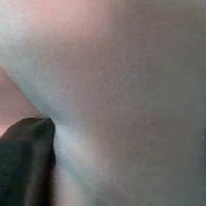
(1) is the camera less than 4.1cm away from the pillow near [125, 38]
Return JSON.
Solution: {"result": false}
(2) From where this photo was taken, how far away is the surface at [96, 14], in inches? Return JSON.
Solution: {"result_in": 3.4}
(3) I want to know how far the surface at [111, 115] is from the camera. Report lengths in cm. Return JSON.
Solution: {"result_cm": 8.6}
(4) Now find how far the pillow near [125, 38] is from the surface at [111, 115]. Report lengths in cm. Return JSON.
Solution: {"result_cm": 1.8}
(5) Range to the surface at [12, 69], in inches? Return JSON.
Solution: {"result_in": 3.6}
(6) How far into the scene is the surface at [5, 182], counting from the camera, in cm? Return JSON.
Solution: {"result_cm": 6.9}
